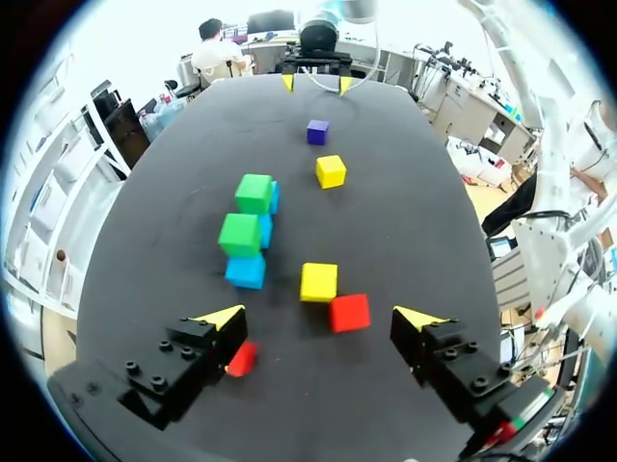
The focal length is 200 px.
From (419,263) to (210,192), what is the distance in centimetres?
29.8

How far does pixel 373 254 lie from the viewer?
0.229 metres

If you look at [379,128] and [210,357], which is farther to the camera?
[379,128]

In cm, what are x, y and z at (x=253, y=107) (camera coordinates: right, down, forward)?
(-15.0, -29.8, 38.5)

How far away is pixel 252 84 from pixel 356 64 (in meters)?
2.178

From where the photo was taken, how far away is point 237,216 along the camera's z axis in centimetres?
17.2

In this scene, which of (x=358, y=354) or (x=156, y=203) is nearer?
(x=358, y=354)

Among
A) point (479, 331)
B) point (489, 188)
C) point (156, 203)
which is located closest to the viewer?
point (479, 331)

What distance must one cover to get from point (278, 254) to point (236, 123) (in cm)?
30.9

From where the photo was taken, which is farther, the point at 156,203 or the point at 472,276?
the point at 156,203

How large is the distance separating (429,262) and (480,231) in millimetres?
140

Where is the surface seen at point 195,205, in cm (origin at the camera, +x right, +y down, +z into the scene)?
(-17.3, -4.3, 24.7)

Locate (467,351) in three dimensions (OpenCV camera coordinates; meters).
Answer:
(0.058, 0.045, 0.053)

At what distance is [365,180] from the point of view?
286 millimetres

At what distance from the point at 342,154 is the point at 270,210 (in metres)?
0.162

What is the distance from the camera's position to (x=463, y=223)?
264 millimetres

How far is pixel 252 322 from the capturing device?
184 mm

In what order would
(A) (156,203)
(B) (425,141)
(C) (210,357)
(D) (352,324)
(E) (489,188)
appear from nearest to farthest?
(C) (210,357), (D) (352,324), (A) (156,203), (B) (425,141), (E) (489,188)

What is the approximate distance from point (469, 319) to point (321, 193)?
0.262 metres

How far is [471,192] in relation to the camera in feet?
4.567

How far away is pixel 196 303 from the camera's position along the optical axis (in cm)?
18.5

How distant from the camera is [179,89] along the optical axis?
1403 mm

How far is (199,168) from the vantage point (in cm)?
28.2
